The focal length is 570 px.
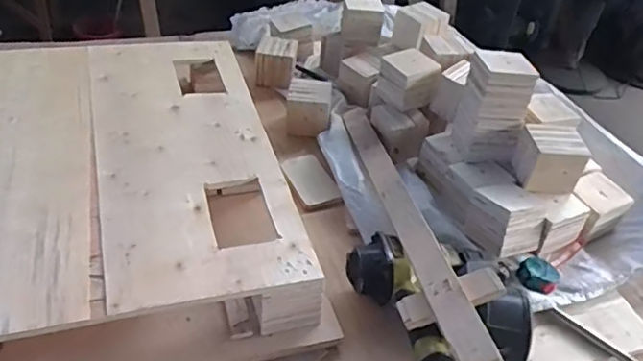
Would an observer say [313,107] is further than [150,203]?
Yes

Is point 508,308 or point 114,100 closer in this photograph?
point 508,308

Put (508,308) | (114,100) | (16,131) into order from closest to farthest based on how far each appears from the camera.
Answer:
(508,308)
(16,131)
(114,100)

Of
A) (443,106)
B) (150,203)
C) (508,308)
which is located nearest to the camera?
(508,308)

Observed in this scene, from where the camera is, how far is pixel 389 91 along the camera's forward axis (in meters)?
1.22

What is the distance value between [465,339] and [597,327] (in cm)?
34.0

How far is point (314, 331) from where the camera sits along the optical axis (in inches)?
32.99

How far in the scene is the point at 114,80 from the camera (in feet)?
3.67

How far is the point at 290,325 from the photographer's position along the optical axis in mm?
830

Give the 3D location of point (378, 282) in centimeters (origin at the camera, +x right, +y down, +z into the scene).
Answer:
(8.6, 15.5, 86.7)

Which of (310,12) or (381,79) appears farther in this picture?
(310,12)

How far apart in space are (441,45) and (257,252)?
704mm

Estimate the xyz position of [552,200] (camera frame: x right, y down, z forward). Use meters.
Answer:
(0.405, 0.035, 1.007)

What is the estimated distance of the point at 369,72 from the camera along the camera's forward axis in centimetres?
134.0

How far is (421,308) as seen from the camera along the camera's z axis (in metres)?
0.78

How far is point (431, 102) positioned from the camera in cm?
120.9

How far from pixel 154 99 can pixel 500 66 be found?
0.64 metres

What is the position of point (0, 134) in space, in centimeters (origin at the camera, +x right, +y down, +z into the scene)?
(-53.5, -7.6, 95.5)

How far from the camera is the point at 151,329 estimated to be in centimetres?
80.2

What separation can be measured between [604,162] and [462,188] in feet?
1.17

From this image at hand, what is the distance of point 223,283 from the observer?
76.2 cm

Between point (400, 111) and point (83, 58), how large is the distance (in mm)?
646

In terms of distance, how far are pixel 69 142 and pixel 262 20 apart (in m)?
0.72
